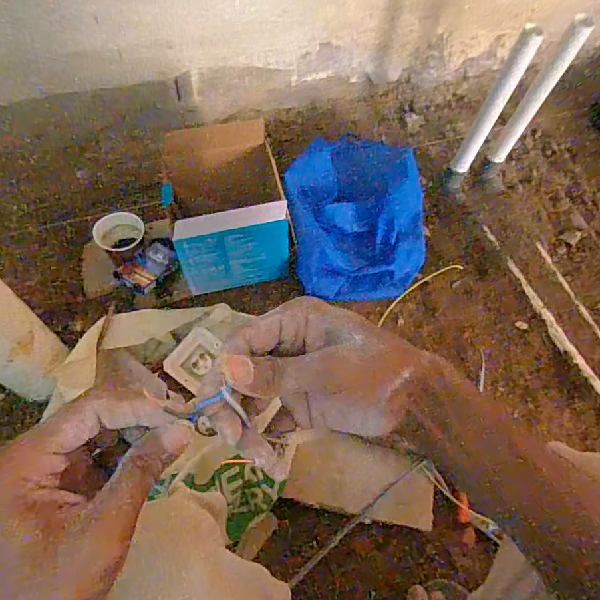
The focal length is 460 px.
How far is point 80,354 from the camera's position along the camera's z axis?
1.955 ft

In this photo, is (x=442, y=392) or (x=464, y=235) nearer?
(x=442, y=392)

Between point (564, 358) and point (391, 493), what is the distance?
39.3 cm

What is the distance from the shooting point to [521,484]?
1.897ft

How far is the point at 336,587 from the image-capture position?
0.628m

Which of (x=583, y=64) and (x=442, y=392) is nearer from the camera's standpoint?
(x=442, y=392)

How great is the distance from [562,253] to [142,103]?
0.845 meters

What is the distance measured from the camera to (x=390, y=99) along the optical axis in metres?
0.968

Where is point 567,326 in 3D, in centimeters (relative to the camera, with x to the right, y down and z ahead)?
(47.6, 4.8, 81.3)

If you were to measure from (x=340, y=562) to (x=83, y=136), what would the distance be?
0.814 metres

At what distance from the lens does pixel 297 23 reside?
79.5cm

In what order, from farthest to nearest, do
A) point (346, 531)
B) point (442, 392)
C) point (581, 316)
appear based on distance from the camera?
1. point (581, 316)
2. point (442, 392)
3. point (346, 531)

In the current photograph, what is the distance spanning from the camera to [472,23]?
88.0cm

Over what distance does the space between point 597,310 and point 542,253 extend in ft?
0.481

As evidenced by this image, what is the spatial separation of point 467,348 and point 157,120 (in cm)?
69.2

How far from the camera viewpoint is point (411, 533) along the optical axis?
63.0cm

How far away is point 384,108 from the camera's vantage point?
0.981 meters

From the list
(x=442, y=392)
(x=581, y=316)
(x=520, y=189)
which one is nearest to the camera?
(x=442, y=392)

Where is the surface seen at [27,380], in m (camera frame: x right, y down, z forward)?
(-0.329, 0.097, 0.551)

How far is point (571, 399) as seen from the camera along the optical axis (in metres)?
0.767

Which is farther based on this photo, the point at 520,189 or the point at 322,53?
the point at 520,189

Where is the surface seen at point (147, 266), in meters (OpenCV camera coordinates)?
(-0.246, -0.054, 0.734)

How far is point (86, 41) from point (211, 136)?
0.249m
